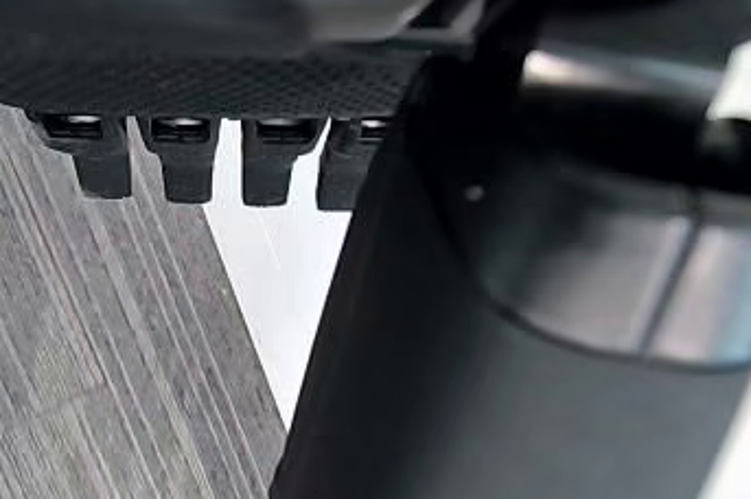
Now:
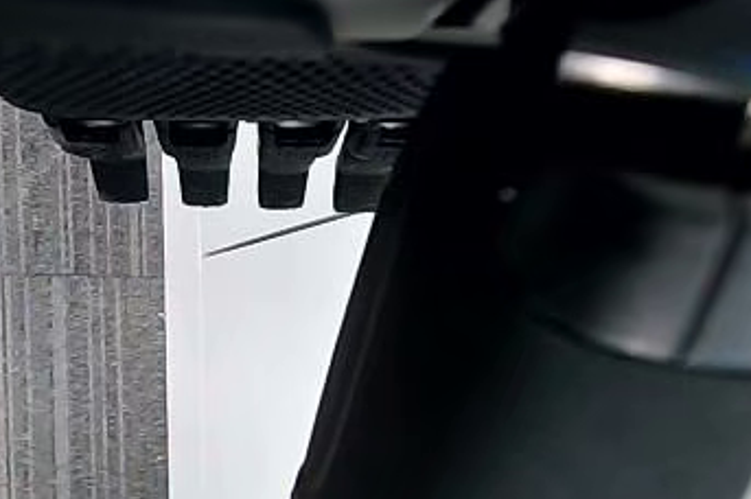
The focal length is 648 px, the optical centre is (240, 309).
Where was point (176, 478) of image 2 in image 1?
[254, 290]
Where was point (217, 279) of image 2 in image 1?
hidden
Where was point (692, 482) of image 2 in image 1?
on the gripper
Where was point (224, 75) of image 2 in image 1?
on the gripper
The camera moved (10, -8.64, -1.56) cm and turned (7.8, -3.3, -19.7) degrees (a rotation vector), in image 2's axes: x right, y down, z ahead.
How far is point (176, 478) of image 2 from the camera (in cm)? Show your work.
Match in image 1: (254, 290)
Lens distortion: small
With the camera's turn undone = (254, 290) rotated by (-7.8, 3.3, 19.7) degrees = (281, 389)
Disparity in x = 281 - 176 = 105 px
Pixels from centre = 281 - 240 = 41 px
Depth = (focal length * move right - pixels from centre * move ahead) / disparity = (648 * 10 - 41 * (-1.56)) / 105 = (6480 - (-63.96)) / 105 = 6543.96 / 105 = 62.3 cm
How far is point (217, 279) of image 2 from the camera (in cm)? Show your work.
Match in image 1: hidden, so can't triangulate
Depth: about 52.5 cm
